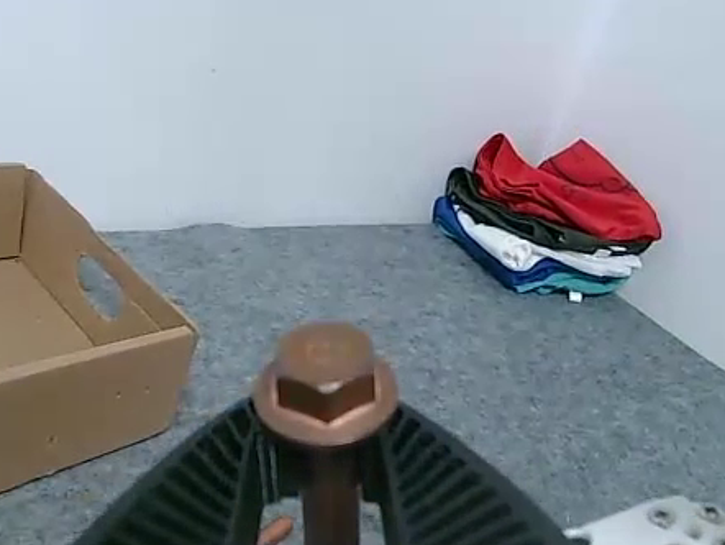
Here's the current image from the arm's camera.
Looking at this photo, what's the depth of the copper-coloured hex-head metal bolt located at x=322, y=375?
The distance between the lens and the copper-coloured hex-head metal bolt located at x=322, y=375 is 114 mm.

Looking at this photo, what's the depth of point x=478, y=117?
The distance between the lens and point x=478, y=117 is 753 mm.

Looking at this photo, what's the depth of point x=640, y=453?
The distance between the lens and point x=640, y=453 is 527 mm.

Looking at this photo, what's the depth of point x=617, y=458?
The distance between the lens and point x=617, y=458 is 511 mm.

